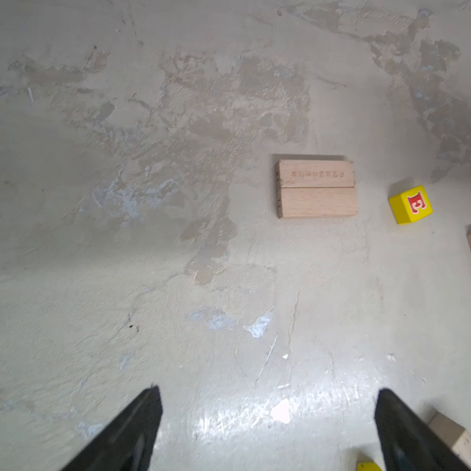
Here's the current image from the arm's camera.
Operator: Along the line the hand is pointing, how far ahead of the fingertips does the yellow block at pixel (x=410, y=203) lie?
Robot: About 17.8 cm, forward only.
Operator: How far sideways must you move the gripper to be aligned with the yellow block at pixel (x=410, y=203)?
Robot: 14.2 cm to the right or so.
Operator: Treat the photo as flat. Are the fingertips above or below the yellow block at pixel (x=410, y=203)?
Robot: In the photo, the fingertips are below the yellow block at pixel (x=410, y=203).
